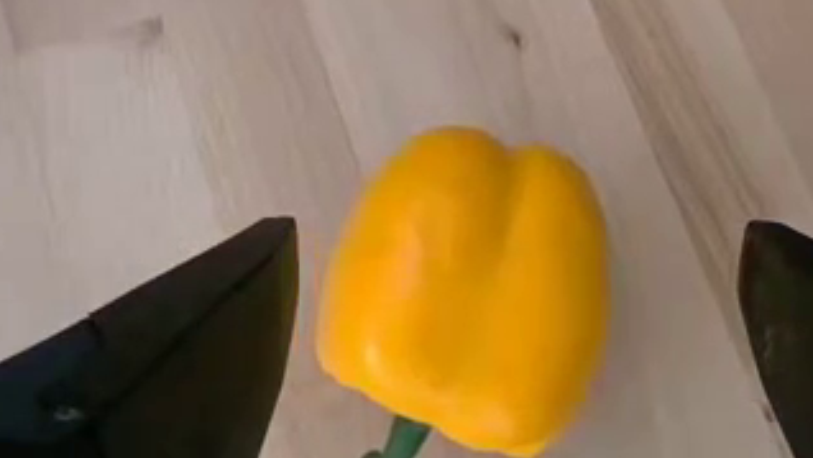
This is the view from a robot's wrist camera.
The yellow pepper width?
70 millimeters
How far away does the yellow pepper sit from the point where this was shot?
190 millimeters
